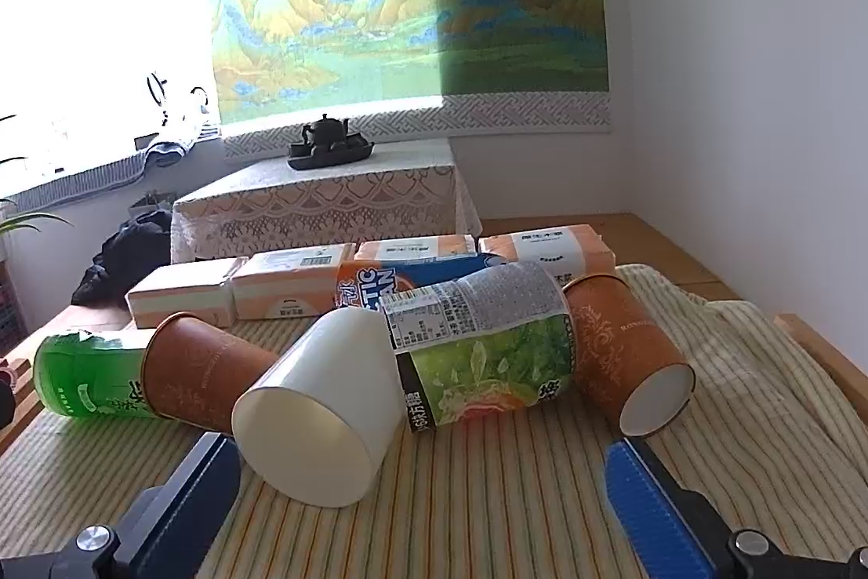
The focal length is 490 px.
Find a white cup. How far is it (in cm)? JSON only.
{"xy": [325, 409], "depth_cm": 19.8}
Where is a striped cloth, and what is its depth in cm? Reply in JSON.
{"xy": [480, 552], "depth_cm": 19.5}
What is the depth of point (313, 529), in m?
0.21
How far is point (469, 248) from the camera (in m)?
0.43
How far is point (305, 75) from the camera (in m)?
1.58
